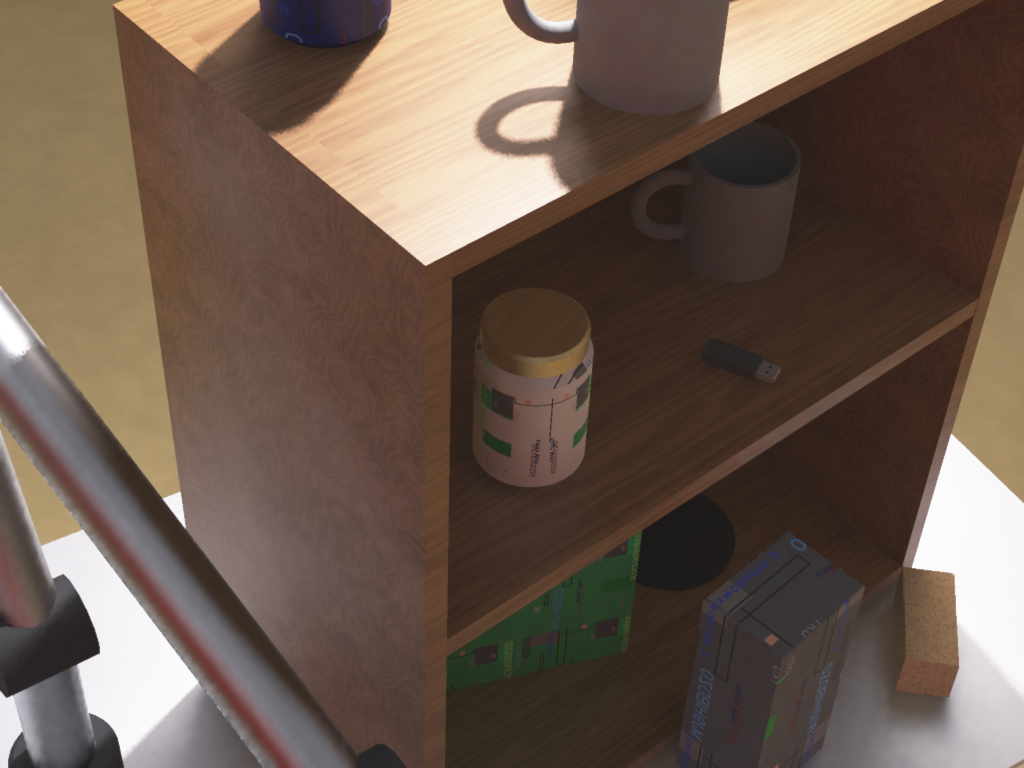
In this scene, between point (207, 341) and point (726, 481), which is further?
point (726, 481)

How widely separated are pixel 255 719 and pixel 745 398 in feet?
1.17

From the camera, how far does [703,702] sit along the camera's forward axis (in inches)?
46.25

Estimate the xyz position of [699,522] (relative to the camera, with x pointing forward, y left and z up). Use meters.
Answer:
(1.369, -0.141, -0.104)

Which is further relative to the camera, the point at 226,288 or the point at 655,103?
the point at 226,288

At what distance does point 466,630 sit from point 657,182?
329 millimetres

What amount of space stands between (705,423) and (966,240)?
0.22 metres

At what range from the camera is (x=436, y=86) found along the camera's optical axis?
85.3cm

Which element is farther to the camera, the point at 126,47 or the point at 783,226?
the point at 783,226

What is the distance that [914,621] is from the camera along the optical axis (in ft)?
4.22

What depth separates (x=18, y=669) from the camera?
1070mm

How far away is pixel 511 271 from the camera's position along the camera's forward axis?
3.828ft

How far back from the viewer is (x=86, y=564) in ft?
4.41

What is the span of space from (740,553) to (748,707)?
0.23 meters

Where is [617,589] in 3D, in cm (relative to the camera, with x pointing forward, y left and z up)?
(123.1, -7.1, -13.9)

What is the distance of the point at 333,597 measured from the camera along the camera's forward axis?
39.95 inches

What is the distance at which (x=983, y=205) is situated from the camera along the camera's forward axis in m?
1.12
